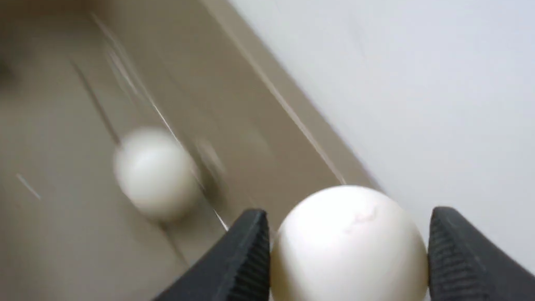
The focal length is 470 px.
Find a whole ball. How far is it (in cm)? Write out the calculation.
Location: (349, 254)
Edge pixels: (274, 243), (423, 243)
Size in the image = 423 - 274 = 149 px
Actual size: about 3.7 cm
Depth = focal length * actual size / size in the image = 470 * 3.7 / 149 = 11.7 cm
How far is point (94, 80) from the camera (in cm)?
32.8
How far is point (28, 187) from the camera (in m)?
0.264
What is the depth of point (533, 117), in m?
0.170
